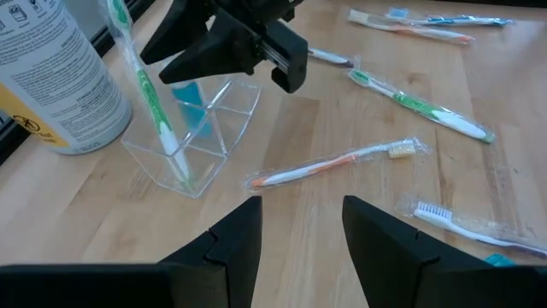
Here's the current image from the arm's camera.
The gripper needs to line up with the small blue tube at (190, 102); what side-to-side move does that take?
0.098 m left.
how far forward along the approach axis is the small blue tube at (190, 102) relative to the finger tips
About 0.186 m.
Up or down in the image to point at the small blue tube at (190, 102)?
Up.
